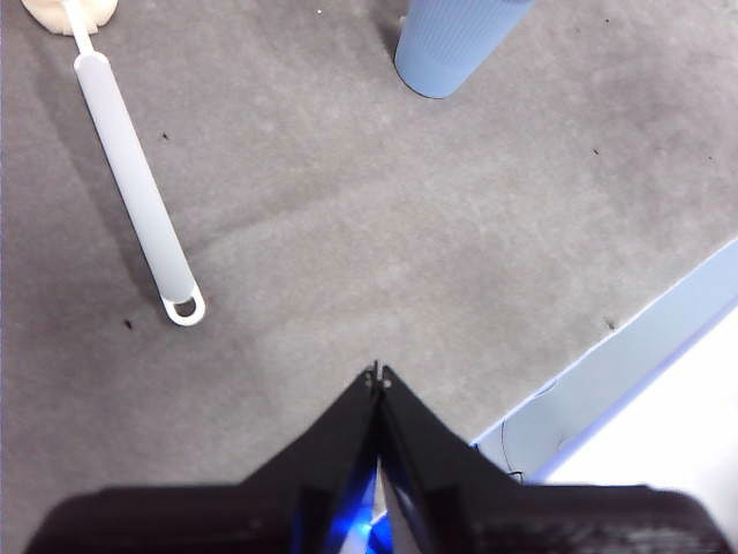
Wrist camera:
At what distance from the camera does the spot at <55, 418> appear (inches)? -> Roughly 9.7 in from the viewpoint.
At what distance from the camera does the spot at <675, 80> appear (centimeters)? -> 54.1 cm.
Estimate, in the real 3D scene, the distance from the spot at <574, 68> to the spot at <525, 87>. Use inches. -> My estimate is 2.8 in.
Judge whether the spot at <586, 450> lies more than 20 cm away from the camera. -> Yes.
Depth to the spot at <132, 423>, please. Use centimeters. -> 25.5 cm or so.
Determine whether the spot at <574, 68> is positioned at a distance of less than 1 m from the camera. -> Yes.
